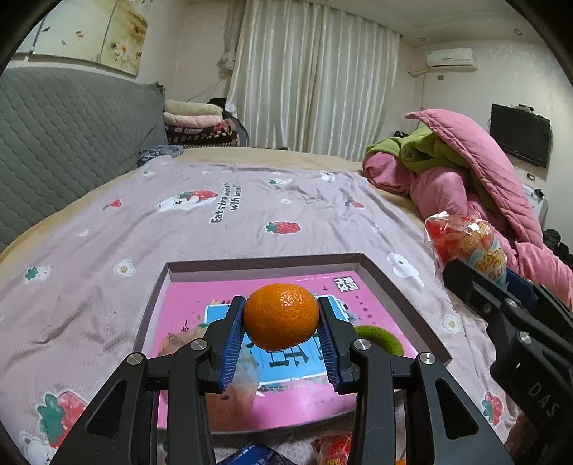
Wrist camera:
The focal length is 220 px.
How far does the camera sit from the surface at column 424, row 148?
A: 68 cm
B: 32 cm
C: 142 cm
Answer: A: 68 cm
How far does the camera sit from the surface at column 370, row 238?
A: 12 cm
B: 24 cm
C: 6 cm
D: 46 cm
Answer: D: 46 cm
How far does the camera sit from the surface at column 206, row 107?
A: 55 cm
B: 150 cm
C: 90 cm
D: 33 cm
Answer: B: 150 cm
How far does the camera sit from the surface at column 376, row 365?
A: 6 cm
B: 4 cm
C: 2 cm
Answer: A: 6 cm
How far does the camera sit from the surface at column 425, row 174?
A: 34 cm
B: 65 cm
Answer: B: 65 cm
